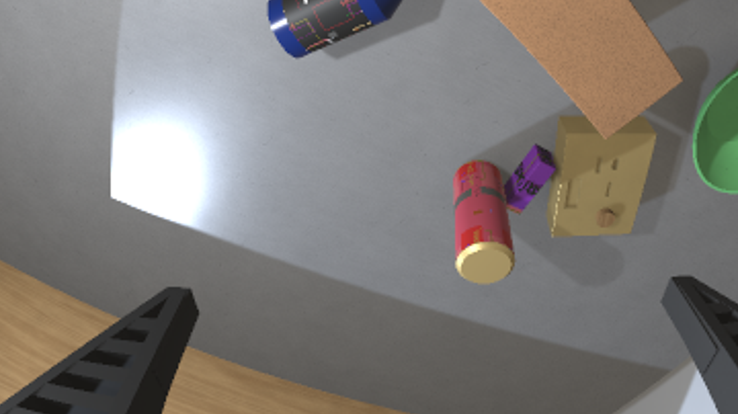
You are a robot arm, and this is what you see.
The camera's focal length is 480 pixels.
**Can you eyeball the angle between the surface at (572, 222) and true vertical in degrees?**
90 degrees

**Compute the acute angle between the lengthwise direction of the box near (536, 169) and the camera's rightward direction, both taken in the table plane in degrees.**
67 degrees

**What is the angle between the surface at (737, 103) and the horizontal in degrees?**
0 degrees

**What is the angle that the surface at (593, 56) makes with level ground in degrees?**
0 degrees

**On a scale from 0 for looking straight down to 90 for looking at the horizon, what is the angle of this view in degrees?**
40 degrees

